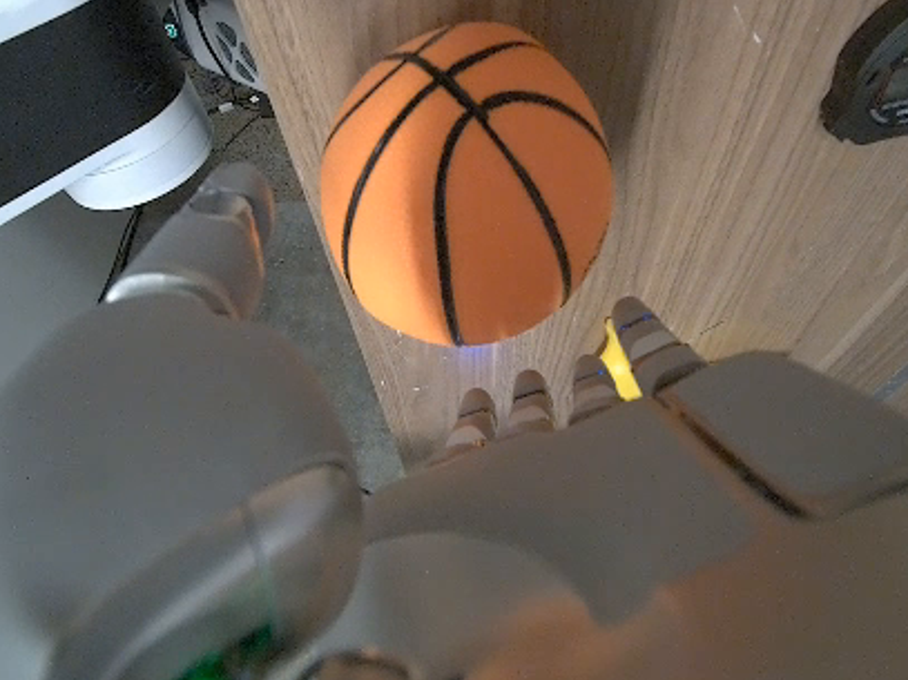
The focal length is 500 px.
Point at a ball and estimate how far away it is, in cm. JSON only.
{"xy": [462, 154], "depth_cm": 15.3}
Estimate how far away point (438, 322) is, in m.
0.185
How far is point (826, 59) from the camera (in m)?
0.226
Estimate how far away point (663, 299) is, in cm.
35.5
